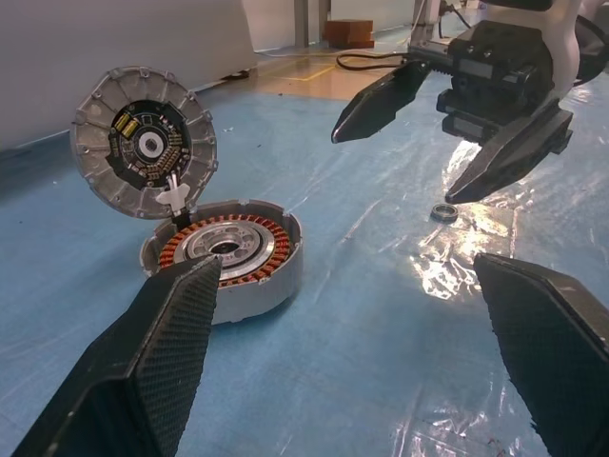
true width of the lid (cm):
8.6
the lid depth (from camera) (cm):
23.0
